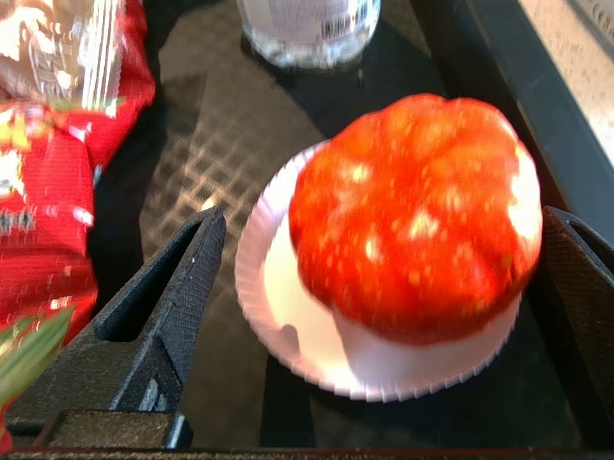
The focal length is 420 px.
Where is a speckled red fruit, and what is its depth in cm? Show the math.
Position in the image: (414, 213)
Edge pixels: (294, 248), (539, 194)
Apparent size = sqrt((539 - 294)**2 + (248 - 194)**2) = 251 px
Actual size ~ 6.7 cm
Depth = focal length * actual size / apparent size = 420 * 6.7 / 251 = 11.2 cm
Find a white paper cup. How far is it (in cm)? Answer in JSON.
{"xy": [361, 366], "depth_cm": 13.5}
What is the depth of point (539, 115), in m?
0.156
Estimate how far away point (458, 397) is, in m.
0.144
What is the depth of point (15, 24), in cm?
14.9
